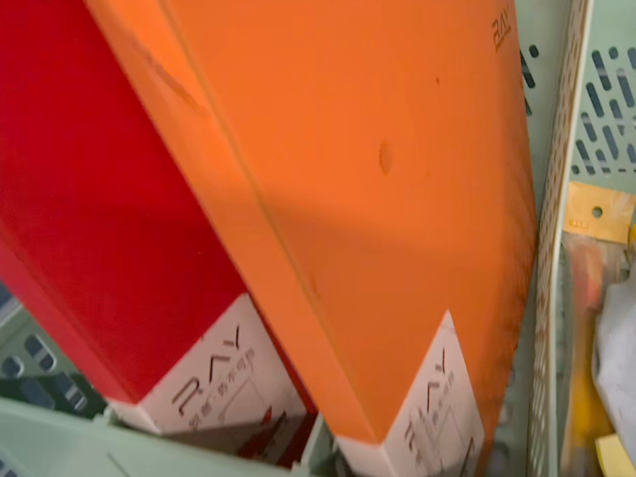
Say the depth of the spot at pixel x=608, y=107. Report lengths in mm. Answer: Roughly 275 mm.
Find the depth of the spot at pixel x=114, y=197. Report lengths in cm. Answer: Roughly 16.5 cm.
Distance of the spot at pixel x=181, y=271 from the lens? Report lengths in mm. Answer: Roughly 186 mm.
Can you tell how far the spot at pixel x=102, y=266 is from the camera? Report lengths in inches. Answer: Roughly 6.5 in.
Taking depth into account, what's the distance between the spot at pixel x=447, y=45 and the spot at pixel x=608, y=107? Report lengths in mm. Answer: Roughly 172 mm.
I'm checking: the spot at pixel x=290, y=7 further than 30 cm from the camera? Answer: No.
